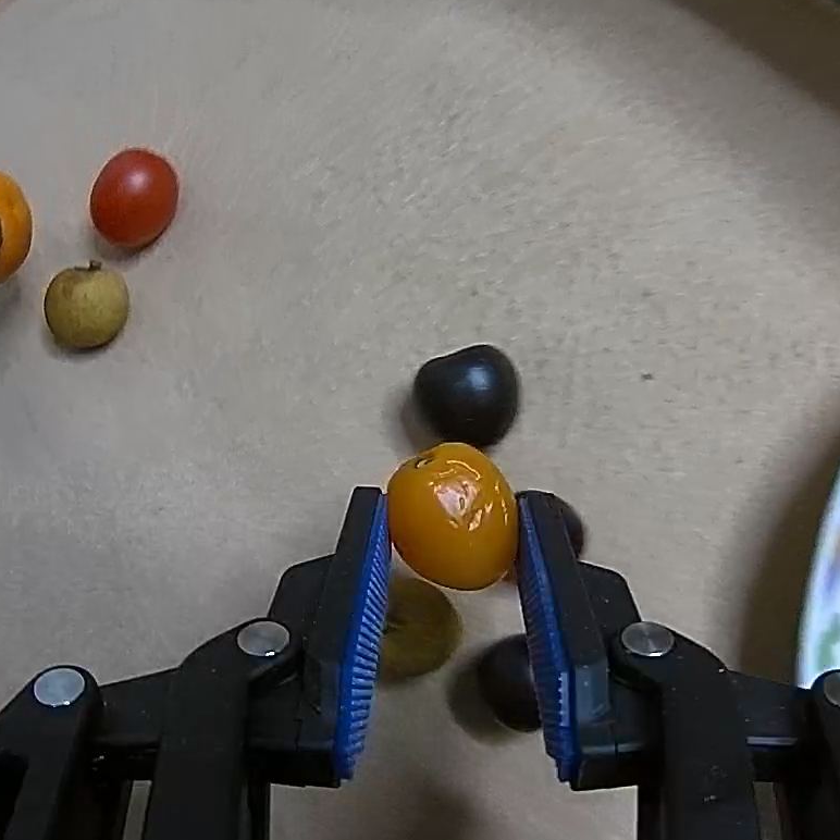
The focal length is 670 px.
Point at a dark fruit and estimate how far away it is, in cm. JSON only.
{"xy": [509, 684], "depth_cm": 14.0}
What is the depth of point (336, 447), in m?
0.180
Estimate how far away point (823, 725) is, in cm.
5.8
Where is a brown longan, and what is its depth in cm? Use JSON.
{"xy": [420, 627], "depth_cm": 14.6}
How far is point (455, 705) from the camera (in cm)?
15.5
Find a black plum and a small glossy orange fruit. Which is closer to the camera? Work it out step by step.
Black plum: at (469, 396), depth ≈ 15.8 cm
Small glossy orange fruit: at (453, 516), depth ≈ 11.2 cm
Compare the depths: 11.2 < 15.8
Closer: small glossy orange fruit
